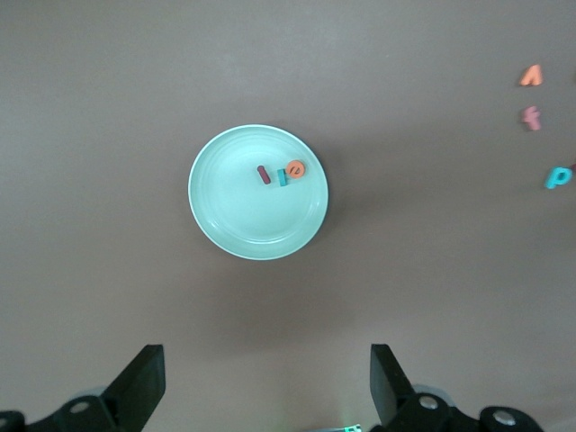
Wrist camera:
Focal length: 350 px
Input: Say how far the tool tip is from the green plate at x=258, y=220.
Output: 36.5 cm.
